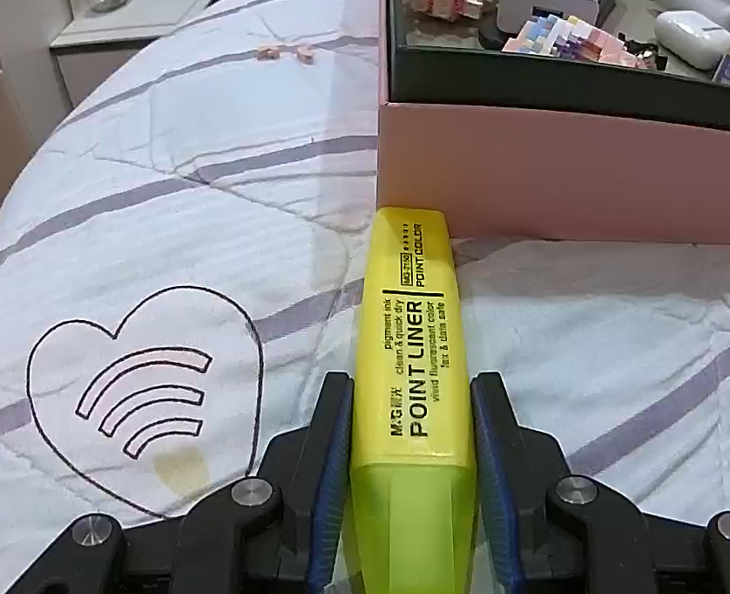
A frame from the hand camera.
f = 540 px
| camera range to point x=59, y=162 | 0.174 metres. |
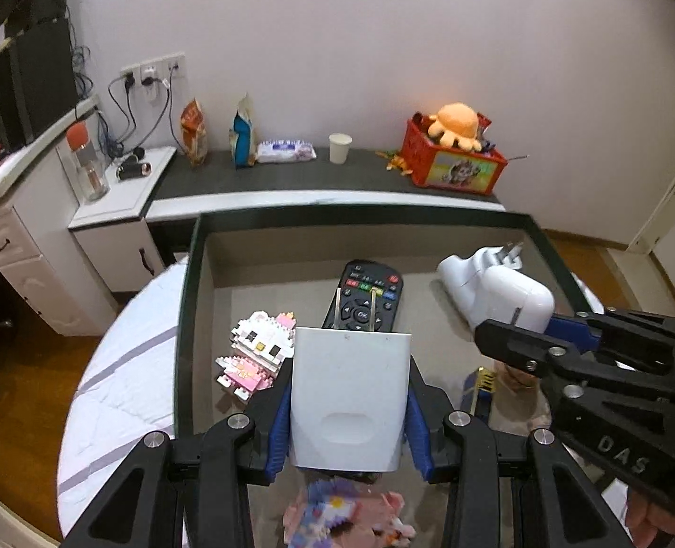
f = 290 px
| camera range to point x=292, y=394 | 0.090 metres. |
